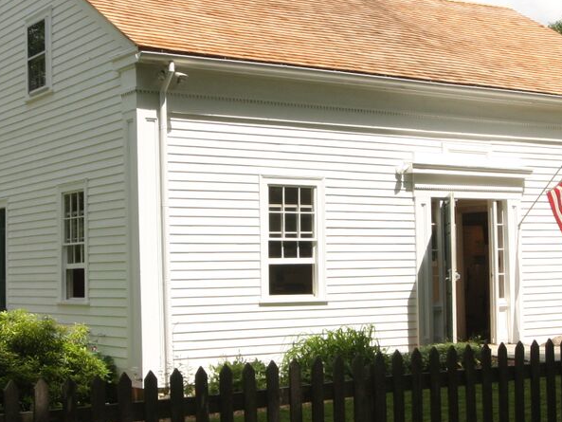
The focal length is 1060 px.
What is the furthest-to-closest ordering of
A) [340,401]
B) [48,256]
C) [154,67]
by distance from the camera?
1. [48,256]
2. [154,67]
3. [340,401]

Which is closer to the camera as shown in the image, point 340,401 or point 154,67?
point 340,401

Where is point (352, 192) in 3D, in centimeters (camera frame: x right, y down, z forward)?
(106, -27, 1575)

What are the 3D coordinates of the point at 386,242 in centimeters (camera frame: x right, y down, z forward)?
(160, 47, 1603)

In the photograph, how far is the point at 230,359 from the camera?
1458cm

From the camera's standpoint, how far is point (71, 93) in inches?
621

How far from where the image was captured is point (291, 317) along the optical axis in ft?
49.7

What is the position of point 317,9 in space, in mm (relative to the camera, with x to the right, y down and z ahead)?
(632, -3442, 18043)

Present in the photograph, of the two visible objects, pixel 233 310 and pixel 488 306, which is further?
pixel 488 306

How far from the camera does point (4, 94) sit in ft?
60.0

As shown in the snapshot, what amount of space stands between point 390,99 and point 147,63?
412 centimetres

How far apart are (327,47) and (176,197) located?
3.69 m

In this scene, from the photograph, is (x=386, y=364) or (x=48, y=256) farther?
(x=48, y=256)

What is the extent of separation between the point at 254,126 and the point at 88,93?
246cm

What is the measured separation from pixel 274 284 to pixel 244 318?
73 centimetres

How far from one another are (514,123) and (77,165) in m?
7.21

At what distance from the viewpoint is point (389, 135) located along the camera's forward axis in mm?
16168

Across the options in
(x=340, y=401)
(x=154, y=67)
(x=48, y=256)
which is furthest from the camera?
(x=48, y=256)

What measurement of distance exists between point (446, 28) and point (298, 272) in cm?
696

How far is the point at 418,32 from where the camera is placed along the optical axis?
61.9 feet

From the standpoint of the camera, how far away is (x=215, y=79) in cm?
1458

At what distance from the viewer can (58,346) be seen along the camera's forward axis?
13.8 meters

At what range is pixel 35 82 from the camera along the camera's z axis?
17133mm
